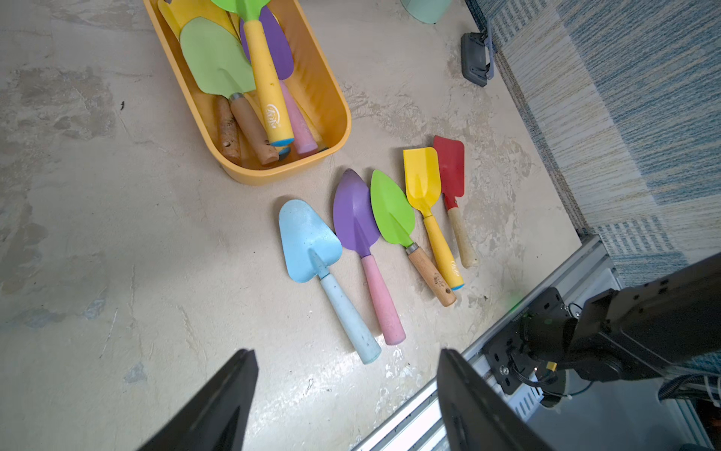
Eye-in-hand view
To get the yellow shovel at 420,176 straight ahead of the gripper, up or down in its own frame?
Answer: down
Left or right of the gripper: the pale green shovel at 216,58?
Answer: left
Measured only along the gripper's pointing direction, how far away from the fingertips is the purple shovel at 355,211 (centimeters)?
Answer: 24 centimeters
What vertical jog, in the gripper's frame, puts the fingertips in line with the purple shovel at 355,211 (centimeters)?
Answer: down: 5 centimeters
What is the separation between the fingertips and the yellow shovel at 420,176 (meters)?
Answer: 0.33 meters
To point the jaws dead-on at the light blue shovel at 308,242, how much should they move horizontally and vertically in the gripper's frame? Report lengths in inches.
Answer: left: 2 inches and down: 3 inches
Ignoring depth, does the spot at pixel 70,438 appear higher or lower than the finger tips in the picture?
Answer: lower
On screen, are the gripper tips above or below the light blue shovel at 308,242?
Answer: below
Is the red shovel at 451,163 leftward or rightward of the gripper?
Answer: right
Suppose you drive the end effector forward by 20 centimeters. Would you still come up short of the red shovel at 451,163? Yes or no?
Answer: yes
